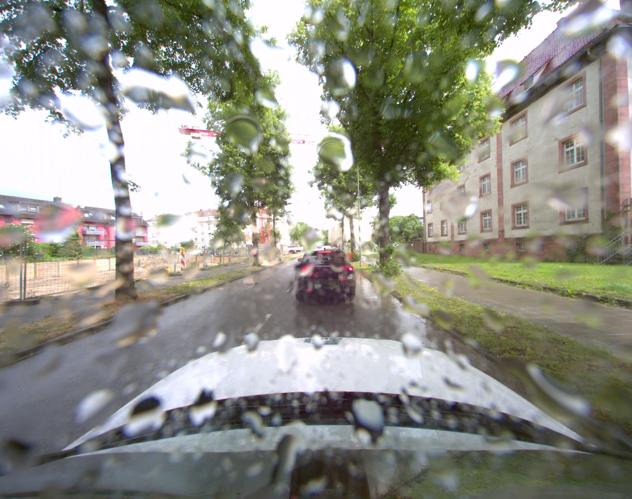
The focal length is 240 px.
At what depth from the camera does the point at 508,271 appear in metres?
9.88

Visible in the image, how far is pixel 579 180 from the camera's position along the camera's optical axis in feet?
45.8

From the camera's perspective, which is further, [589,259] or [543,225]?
[543,225]

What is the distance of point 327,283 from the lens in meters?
6.35

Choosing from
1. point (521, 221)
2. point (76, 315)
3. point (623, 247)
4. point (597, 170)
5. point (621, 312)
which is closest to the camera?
point (621, 312)

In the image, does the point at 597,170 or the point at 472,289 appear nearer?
the point at 472,289

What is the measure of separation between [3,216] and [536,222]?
8045cm

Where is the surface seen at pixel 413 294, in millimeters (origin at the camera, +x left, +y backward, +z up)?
(-2810, -7130, -1373)

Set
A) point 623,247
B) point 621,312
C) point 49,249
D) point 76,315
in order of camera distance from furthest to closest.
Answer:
1. point 49,249
2. point 623,247
3. point 76,315
4. point 621,312

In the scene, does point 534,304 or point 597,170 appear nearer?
point 534,304

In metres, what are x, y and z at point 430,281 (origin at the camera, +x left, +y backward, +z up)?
(-4.42, -9.46, -1.31)

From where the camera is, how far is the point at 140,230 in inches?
2764

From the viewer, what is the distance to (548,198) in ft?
52.2

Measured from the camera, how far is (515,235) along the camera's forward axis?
61.3 feet

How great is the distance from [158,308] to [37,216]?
6856cm

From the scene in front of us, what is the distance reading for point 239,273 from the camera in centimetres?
1480

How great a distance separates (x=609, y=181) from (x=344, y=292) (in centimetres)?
1654

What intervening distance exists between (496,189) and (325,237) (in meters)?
25.5

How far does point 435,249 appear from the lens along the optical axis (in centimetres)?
3201

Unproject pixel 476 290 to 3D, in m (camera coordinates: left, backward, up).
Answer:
(-4.66, -7.06, -1.26)

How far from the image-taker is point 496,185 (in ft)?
67.5

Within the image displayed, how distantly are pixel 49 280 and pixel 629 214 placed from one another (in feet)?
185

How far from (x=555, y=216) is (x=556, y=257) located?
2662mm
